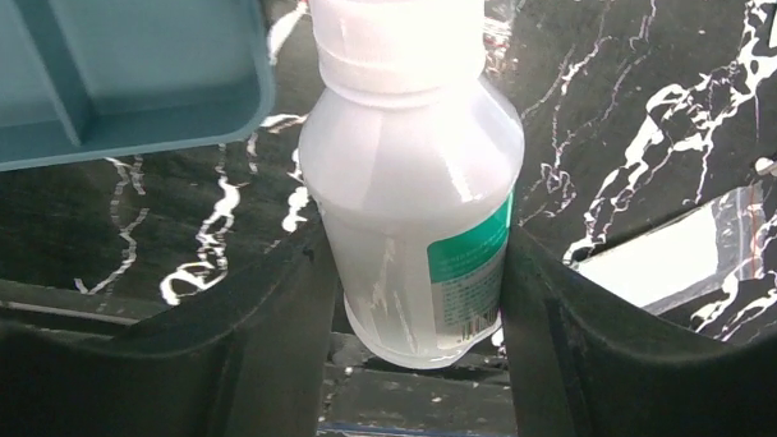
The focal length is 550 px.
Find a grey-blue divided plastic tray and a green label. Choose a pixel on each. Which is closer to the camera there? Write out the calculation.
Grey-blue divided plastic tray: pixel (78, 22), depth ~ 20.9 cm
Green label: pixel (463, 252), depth ~ 10.6 cm
Comparison: 10.6 < 20.9
Answer: green label
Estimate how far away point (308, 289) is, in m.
0.106
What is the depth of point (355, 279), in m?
0.119
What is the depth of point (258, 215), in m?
0.277
